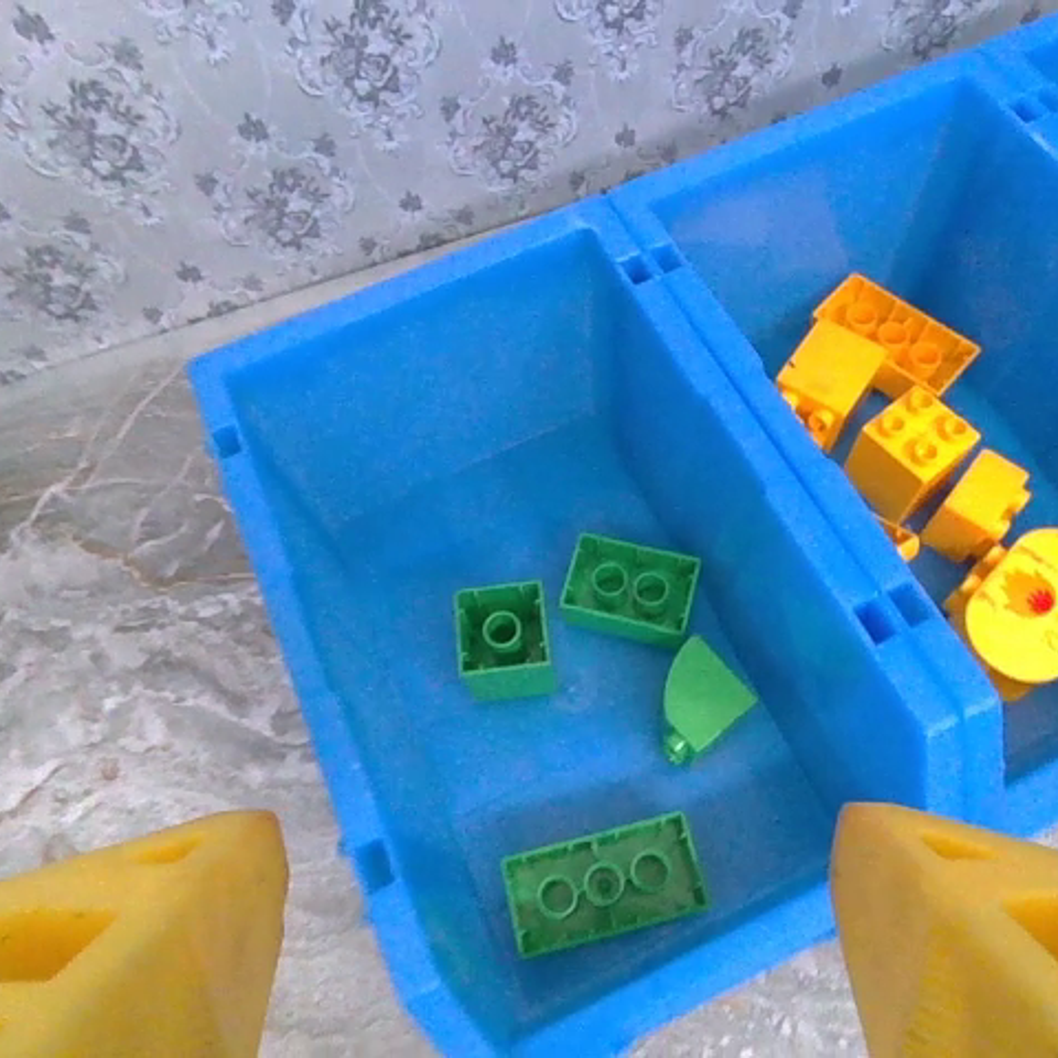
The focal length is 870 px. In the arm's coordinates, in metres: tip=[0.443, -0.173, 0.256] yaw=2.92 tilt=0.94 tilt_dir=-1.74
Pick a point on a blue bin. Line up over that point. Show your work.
Blue bin: at (752, 486)
Where the gripper would land: (599, 944)
Gap right in the image ≈ 0.051 m
Gap up in the image ≈ 0.119 m
Image right, in the arm's axes = (cos(yaw), sin(yaw)) = (cos(2.92), sin(2.92)) = (-0.976, 0.220)
Image up, in the arm's axes = (-sin(yaw), cos(yaw)) = (-0.220, -0.976)
Move = gap right · image right + gap up · image up = 0.051 · (-0.976, 0.220) + 0.119 · (-0.220, -0.976) = (-0.076, -0.105) m
Target = tip + move = (0.443, -0.173) + (-0.076, -0.105) = (0.367, -0.278) m
Distance to move = √((-0.076)² + (-0.105)²) = 0.130 m
Lined up before moving (within 0.02 m)? 0.130 ≥ 0.02, so no
